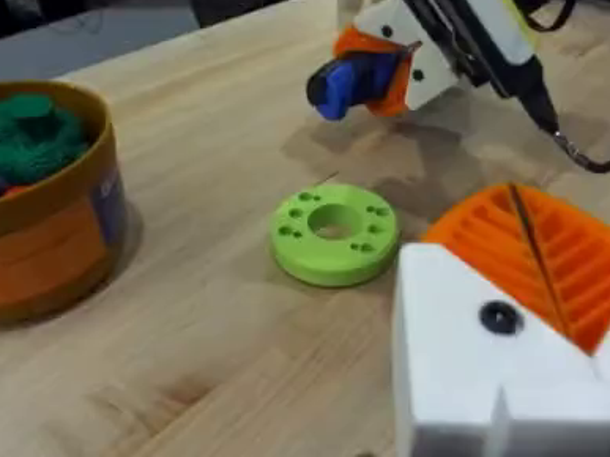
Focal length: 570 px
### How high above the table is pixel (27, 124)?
It's 10.0 centimetres up.

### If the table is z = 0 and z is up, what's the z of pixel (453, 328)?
Its height is 19.9 centimetres.

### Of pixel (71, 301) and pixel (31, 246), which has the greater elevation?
It's pixel (31, 246).

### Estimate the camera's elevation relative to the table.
The camera is at 29.1 centimetres.

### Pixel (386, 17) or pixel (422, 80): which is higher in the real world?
It's pixel (386, 17).

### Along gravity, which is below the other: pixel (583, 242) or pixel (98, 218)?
It's pixel (98, 218).

